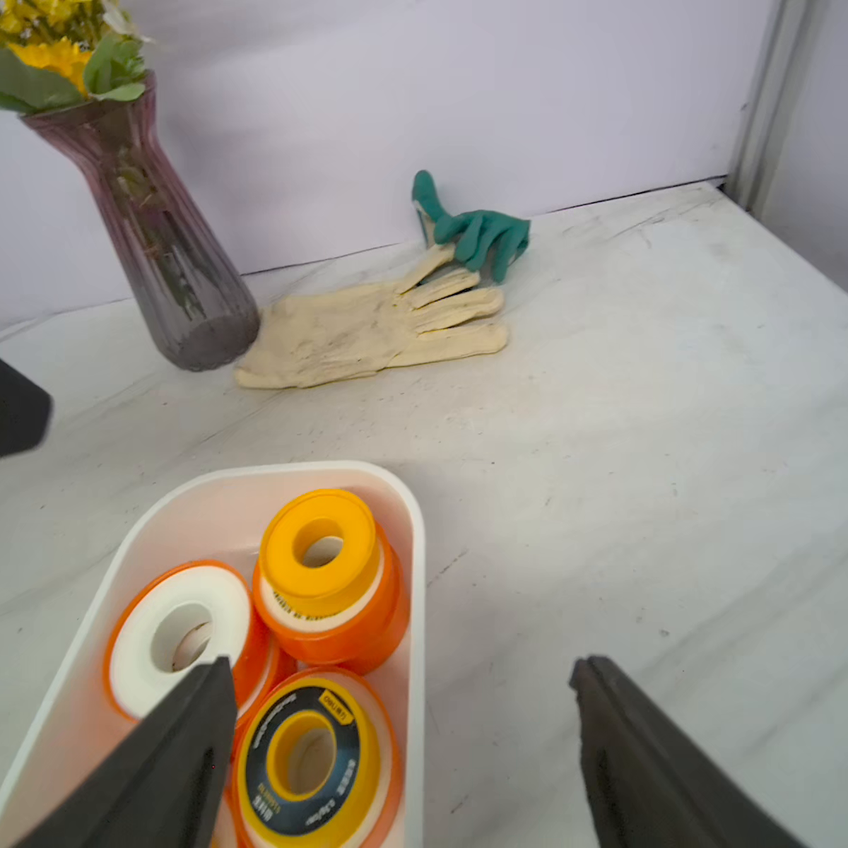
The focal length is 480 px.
the yellow-faced spool located at (316, 761) from gripper fingertips: 13.8 cm
the cream glove from gripper fingertips: 38.0 cm
the yellow spool located at (326, 514) from gripper fingertips: 15.1 cm
